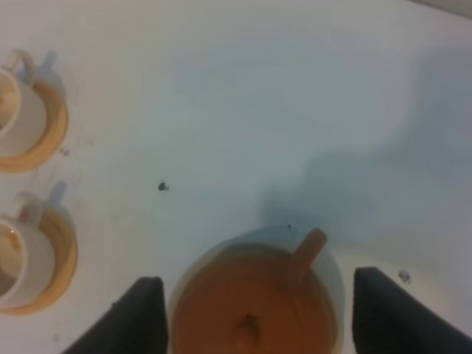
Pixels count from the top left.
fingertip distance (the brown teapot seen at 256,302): 0.137 metres
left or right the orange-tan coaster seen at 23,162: Left
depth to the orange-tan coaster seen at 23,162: 0.321 metres
